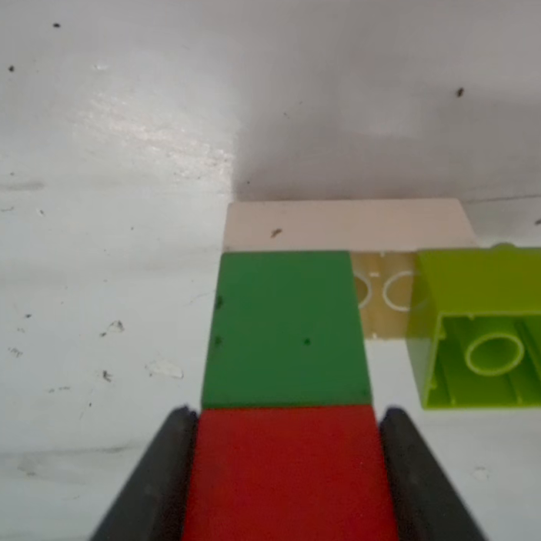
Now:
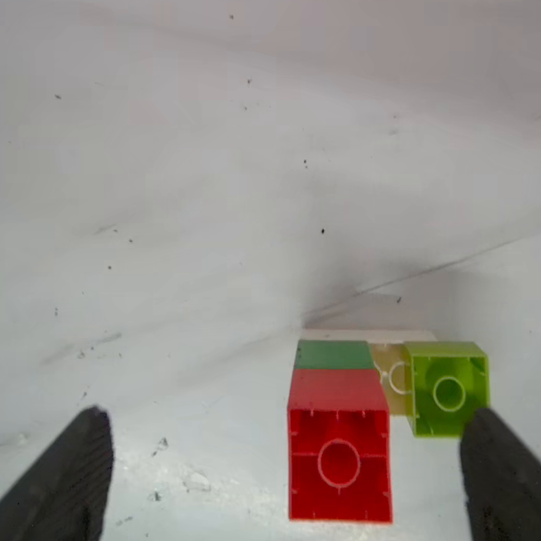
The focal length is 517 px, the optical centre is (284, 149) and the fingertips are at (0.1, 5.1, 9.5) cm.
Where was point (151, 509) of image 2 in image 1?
[97, 385]
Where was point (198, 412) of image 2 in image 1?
[175, 301]
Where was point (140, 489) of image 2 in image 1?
[82, 364]
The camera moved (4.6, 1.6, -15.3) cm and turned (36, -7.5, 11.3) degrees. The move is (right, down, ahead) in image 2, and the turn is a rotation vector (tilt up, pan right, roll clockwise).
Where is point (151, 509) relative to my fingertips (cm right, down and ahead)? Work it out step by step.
Match in image 1: (97, 385)
Lens distortion: small
Corrected for the turn = (97, 385) rotated by (-36, 7.5, -11.3) degrees = (185, 1095)
Parallax in y = 1095 - 509 = 586 px
Pixels from centre = 1095 - 149 = 946 px
Depth = (focal length * move down - pixels from centre * move ahead) / parallax = (517 * 1.6 - 946 * (-15.3)) / 586 = (827.2 - (-14473.8)) / 586 = 15301 / 586 = 26.1 cm
Right of the camera ~ -6.7 cm
Down from the camera ~ 17.0 cm
From the fingertips = (right, down, depth) - fingertips = (-6.7, 17.0, 26.1) - (0.1, 5.1, 9.5) = (-6.8, 11.9, 16.6) cm
Is that point where the fingertips would close? no
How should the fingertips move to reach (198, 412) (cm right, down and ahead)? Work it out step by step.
Match in image 1: (175, 301)
Lens distortion: small
Corrected for the turn = (175, 301) rotated by (-36, 7.5, -11.3) degrees = (298, 835)
Parallax in y = 835 - 412 = 423 px
Pixels from centre = 835 - 149 = 686 px
Depth = (focal length * move down - pixels from centre * move ahead) / parallax = (517 * 1.6 - 686 * (-15.3)) / 423 = (827.2 - (-10495.8)) / 423 = 11323 / 423 = 26.8 cm
Right of the camera ~ -4.5 cm
Down from the camera ~ 12.7 cm
From the fingertips = (right, down, depth) - fingertips = (-4.5, 12.7, 26.8) - (0.1, 5.1, 9.5) = (-4.6, 7.6, 17.3) cm
Is that point where the fingertips would close? no
